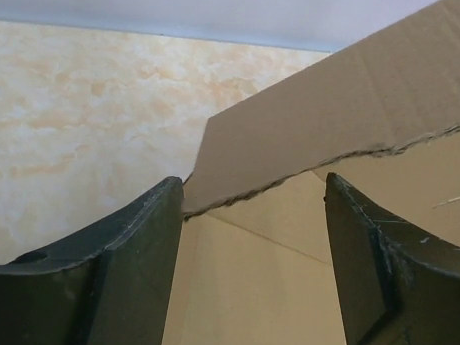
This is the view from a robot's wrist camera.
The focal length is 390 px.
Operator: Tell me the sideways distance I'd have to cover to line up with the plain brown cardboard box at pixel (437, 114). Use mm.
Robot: 57 millimetres to the right
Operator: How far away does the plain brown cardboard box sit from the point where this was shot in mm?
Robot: 121 millimetres
